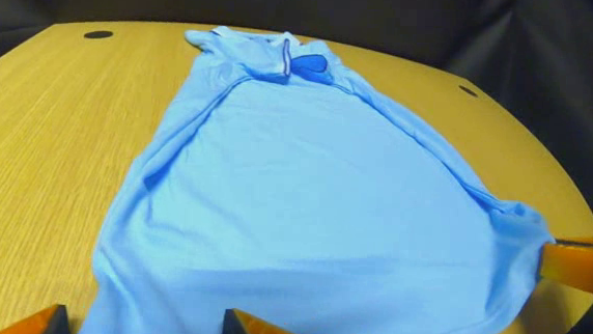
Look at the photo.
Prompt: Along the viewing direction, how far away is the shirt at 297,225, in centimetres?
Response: ~20.5 cm.

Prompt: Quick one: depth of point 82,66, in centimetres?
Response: ~33.4 cm.

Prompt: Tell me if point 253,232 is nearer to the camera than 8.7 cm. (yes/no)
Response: No.

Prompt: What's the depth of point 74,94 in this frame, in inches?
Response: ~10.8 in.

